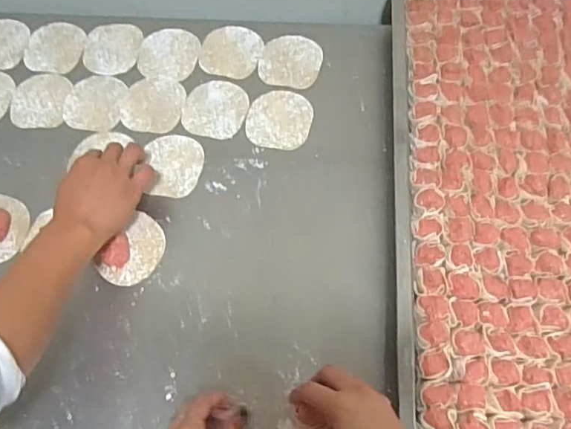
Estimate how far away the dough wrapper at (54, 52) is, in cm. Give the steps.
Endpoints: (25, 48), (84, 47)
True span ≈ 8.0 cm
Span in pixels = √((84 − 25)² + (48 − 47)²) = 59 px
Focal length ≈ 500 px
Depth = focal length × true span / span in pixels = 500 × 8.0 / 59 = 67.8 cm
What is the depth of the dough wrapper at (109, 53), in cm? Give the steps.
Endpoints: (83, 49), (139, 49)
True span ≈ 7.6 cm
Span in pixels = 139 − 83 = 56 px
Depth = focal length × true span / span in pixels = 500 × 7.6 / 56 = 67.9 cm
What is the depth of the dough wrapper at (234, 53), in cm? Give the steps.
Endpoints: (199, 53), (261, 53)
True span ≈ 8.3 cm
Span in pixels = 261 − 199 = 62 px
Depth = focal length × true span / span in pixels = 500 × 8.3 / 62 = 66.9 cm
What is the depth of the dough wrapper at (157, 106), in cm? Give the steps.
Endpoints: (120, 107), (183, 106)
True span ≈ 8.1 cm
Span in pixels = √((183 − 120)² + (107 − 106)²) = 63 px
Depth = focal length × true span / span in pixels = 500 × 8.1 / 63 = 64.3 cm
